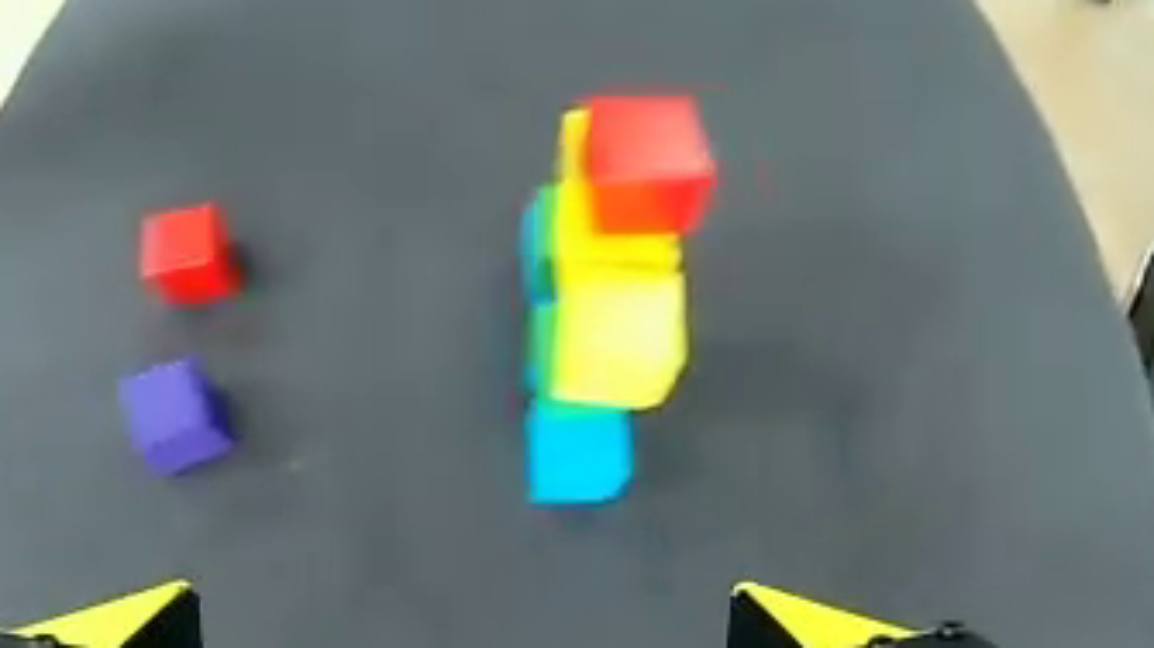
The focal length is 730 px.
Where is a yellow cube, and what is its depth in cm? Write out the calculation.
Pixel: (618, 315)
Endpoints: (616, 408), (623, 270)
Size in pixels = sqrt((623 - 616)^2 + (408 - 270)^2) = 138 px
Real size ≈ 3.9 cm
Distance from the camera = focal length * real size / size in pixels = 730 * 3.9 / 138 = 20.6 cm
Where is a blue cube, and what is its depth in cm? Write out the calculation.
Pixel: (580, 442)
Endpoints: (528, 451), (632, 451)
Size in pixels = 632 - 528 = 104 px
Real size ≈ 3.5 cm
Distance from the camera = focal length * real size / size in pixels = 730 * 3.5 / 104 = 24.6 cm
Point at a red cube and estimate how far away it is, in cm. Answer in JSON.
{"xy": [649, 167], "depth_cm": 18.5}
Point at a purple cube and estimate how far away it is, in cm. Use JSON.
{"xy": [173, 408], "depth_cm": 24.6}
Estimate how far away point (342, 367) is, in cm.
28.8
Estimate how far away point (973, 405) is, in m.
0.277
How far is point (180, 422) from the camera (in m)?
0.243
